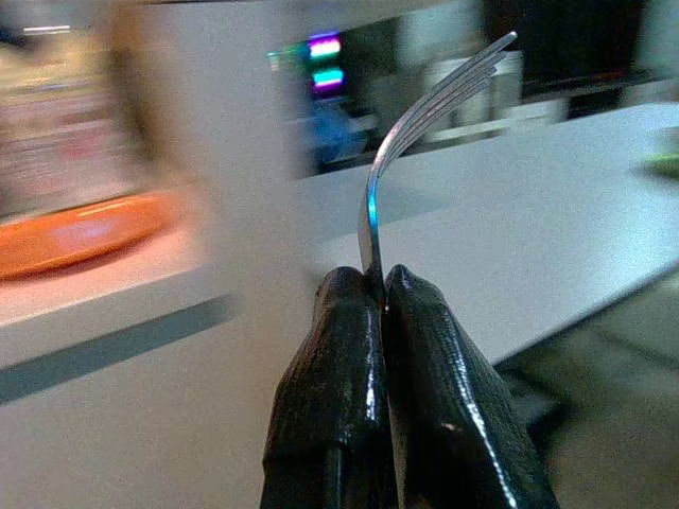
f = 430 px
### For this image, determine the depth of the spot at <167, 357>. (Unit: millimetres) Roughly is fine. Use a full sentence.
The camera sees the spot at <167, 357> at a depth of 386 mm.

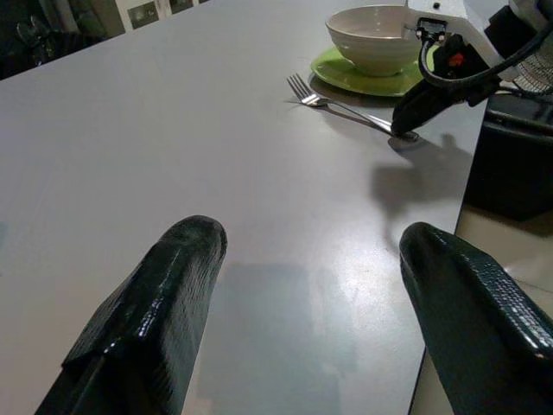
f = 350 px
### For this image, determine the depth of the spot at <405, 218>. (Unit: millimetres) Roughly is fine. Use a full sentence.
The camera sees the spot at <405, 218> at a depth of 272 mm.

